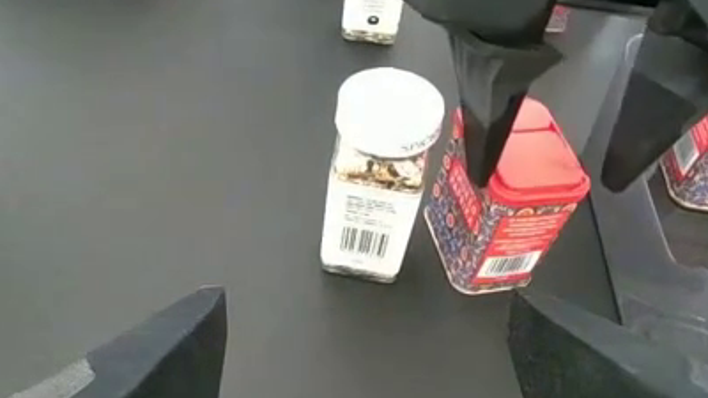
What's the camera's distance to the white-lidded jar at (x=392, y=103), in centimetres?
24.1 centimetres
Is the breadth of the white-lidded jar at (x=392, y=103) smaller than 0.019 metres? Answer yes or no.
no
